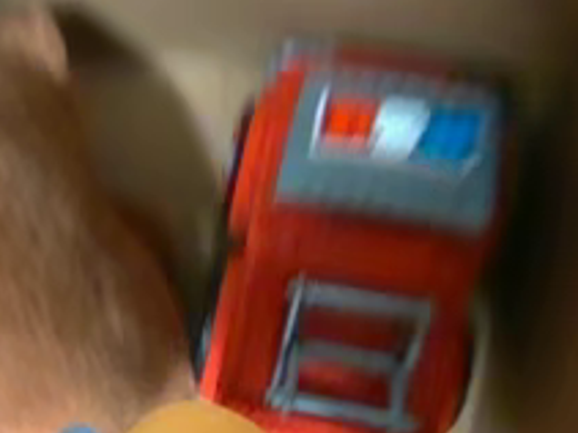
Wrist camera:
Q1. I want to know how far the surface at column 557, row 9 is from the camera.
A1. about 19.2 cm

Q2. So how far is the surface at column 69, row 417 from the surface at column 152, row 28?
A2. about 11.3 cm

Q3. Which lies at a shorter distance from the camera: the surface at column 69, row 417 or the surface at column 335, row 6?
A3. the surface at column 69, row 417

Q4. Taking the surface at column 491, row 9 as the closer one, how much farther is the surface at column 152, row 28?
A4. about 3.7 cm

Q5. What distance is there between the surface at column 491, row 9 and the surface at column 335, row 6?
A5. about 3.2 cm

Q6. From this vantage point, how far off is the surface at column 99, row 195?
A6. about 18.3 cm

